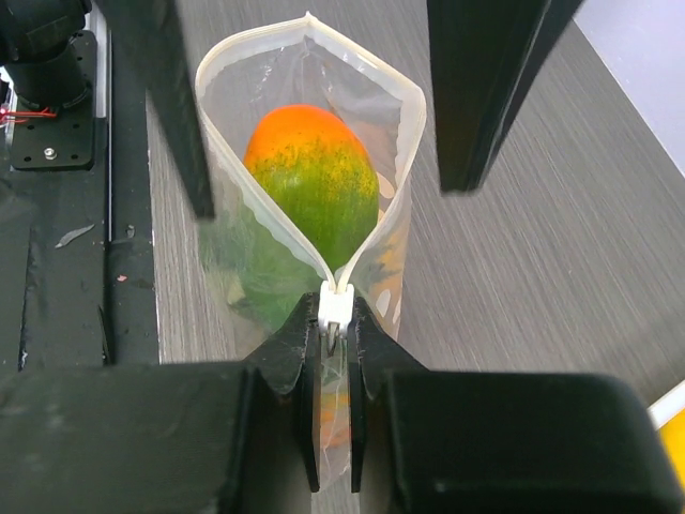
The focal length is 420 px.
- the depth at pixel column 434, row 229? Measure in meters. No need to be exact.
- 0.46 m
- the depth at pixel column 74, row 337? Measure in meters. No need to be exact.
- 0.34 m
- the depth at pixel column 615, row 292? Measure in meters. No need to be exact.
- 0.47 m
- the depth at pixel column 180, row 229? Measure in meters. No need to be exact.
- 0.41 m
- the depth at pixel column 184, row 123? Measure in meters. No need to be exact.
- 0.09 m
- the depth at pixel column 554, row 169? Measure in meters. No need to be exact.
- 0.54 m
